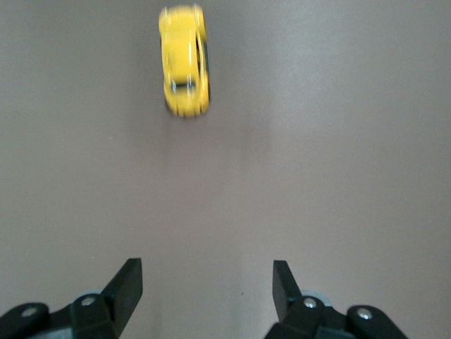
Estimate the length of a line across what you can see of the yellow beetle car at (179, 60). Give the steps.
Physical size ≈ 4.2 cm
Opposite edges: (162, 62), (207, 59)
Size in the image = √((207 - 162)² + (62 - 59)²) = 45 px
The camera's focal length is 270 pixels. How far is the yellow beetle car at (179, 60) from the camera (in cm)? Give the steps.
Distance = focal length × physical size / size in the image = 270 × 4.2 / 45 = 25.2 cm
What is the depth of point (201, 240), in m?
0.286
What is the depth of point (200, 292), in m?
0.285
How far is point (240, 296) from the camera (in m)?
0.281
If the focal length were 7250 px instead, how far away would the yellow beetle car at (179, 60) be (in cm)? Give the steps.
Distance = focal length × physical size / size in the image = 7250 × 4.2 / 45 = 676.7 cm
